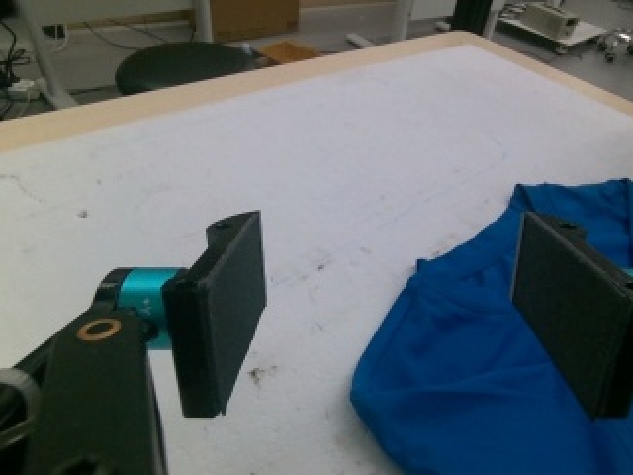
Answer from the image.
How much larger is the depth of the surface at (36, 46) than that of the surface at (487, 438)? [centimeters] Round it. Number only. 126
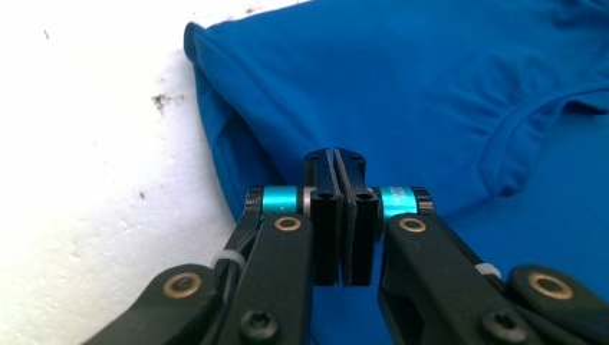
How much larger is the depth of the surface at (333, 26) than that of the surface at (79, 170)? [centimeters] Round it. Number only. 6
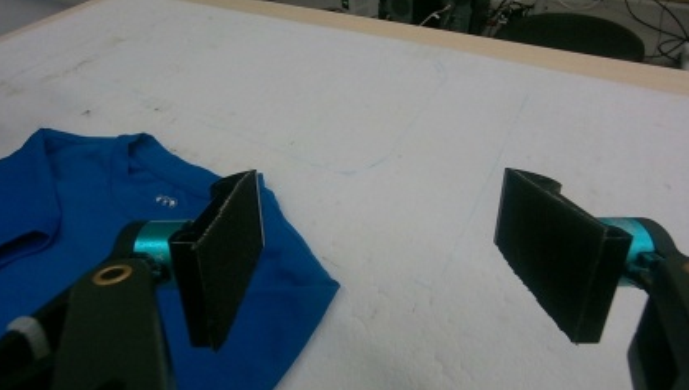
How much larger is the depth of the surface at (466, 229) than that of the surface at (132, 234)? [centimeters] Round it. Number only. 14
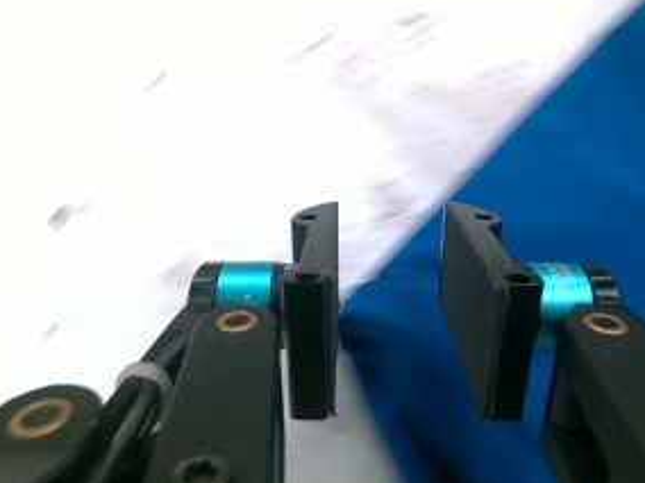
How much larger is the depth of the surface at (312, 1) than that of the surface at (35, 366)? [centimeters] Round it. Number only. 11
